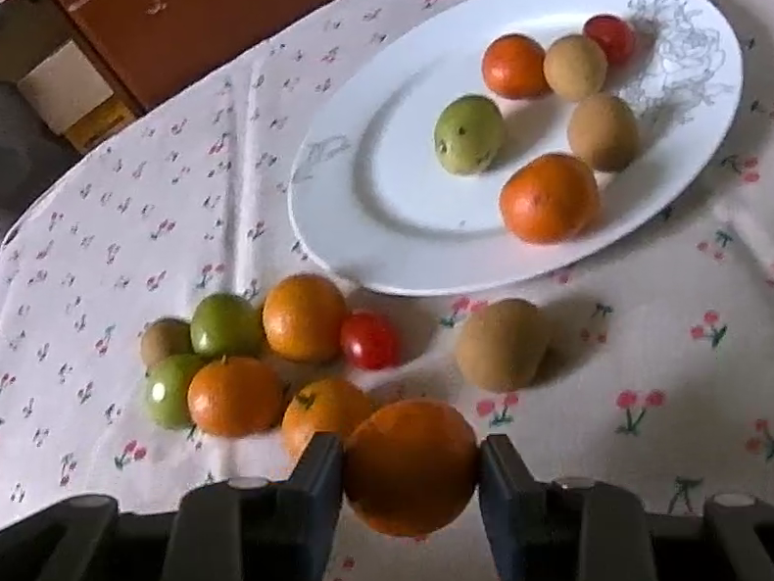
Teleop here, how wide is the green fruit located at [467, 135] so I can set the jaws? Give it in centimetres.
Around 2.8 centimetres, I'd say.

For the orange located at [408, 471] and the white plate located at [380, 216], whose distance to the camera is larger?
I think the white plate.

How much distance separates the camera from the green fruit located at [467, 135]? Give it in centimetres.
27.8 centimetres.

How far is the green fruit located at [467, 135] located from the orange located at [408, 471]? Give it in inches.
roughly 6.8 inches

